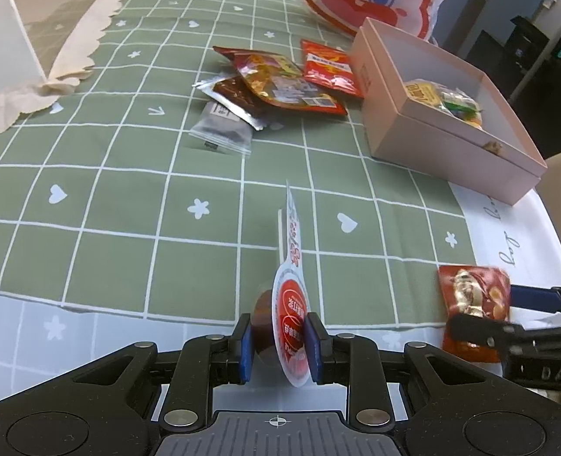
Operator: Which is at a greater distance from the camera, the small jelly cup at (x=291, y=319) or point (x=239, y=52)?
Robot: Point (x=239, y=52)
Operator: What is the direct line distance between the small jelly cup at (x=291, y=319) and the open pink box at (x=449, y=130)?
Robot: 8.6 inches
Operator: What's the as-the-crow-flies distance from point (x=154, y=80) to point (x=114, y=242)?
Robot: 6.9 inches
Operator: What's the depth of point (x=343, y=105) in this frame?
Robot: 12.3 inches
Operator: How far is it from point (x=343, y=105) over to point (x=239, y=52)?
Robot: 4.6 inches
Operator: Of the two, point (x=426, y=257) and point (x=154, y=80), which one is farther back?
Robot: Point (x=154, y=80)
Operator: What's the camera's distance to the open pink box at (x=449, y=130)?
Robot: 9.7 inches
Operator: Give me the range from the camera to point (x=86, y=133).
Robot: 8.5 inches
